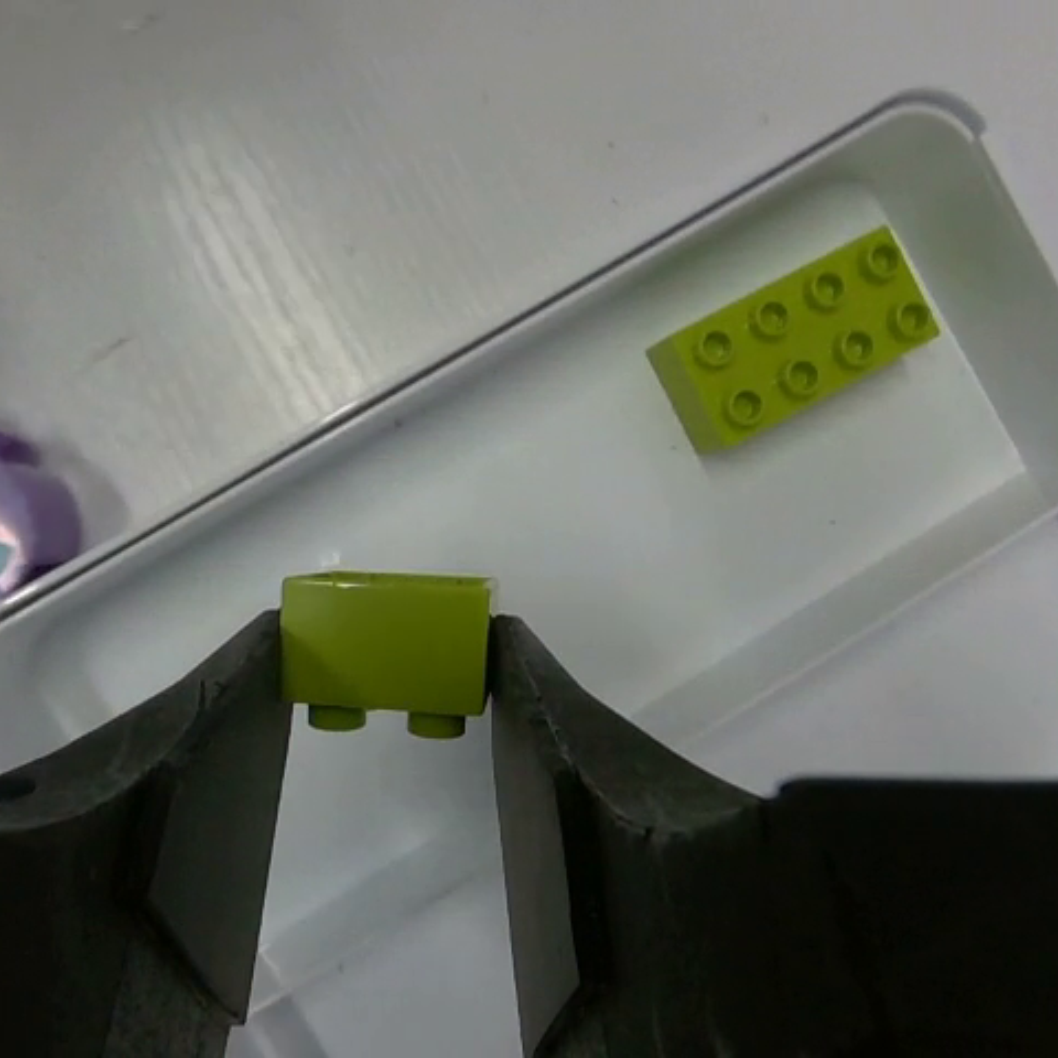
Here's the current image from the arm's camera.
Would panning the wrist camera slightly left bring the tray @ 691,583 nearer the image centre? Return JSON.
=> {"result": "no"}
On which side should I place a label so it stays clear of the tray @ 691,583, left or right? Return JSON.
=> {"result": "left"}
